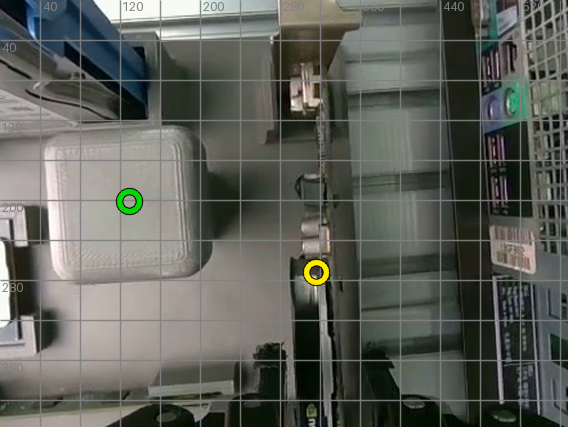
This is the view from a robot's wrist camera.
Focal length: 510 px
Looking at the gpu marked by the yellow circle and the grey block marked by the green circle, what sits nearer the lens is the grey block.
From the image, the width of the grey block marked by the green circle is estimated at 1.2 inches.
